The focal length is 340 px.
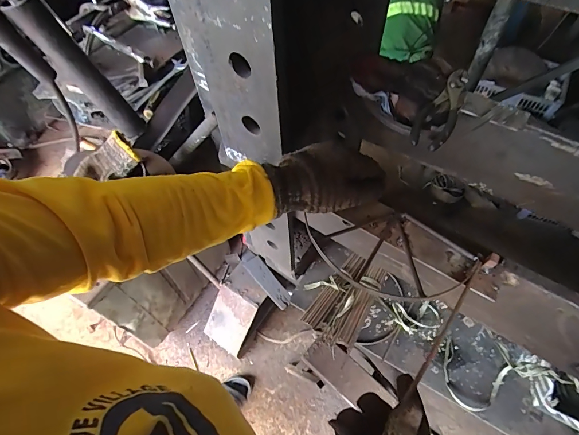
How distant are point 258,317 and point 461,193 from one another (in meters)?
1.031

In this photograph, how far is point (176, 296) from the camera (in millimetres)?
1206

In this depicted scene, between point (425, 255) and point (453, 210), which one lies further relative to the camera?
point (453, 210)

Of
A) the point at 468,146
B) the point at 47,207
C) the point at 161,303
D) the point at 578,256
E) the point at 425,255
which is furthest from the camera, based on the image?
the point at 578,256

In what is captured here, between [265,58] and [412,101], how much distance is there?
0.293 meters

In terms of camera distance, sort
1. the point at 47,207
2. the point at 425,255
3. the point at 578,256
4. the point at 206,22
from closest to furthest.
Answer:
1. the point at 47,207
2. the point at 206,22
3. the point at 425,255
4. the point at 578,256

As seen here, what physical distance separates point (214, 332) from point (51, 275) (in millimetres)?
1039

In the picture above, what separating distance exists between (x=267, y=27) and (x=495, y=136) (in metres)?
0.444

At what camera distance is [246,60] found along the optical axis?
389mm

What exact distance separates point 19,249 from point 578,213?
2.545ft

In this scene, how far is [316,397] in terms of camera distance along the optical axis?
120.8cm

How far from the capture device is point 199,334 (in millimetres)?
1326

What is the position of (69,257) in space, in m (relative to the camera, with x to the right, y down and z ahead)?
(-0.180, 0.033, 0.279)

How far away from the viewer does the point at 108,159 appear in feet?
1.821

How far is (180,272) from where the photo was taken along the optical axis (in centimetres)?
119.2

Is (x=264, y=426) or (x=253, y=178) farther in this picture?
(x=264, y=426)

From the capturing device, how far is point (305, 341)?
1.299 m

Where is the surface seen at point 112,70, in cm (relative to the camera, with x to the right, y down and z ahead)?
(-43.3, -36.0, 83.7)

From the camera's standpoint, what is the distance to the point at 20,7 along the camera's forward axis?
0.472m

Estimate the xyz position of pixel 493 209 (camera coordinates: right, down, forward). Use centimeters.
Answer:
(89.5, -3.4, 149.5)

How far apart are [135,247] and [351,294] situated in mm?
727

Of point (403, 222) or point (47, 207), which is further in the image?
point (403, 222)

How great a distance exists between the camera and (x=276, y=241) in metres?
0.792
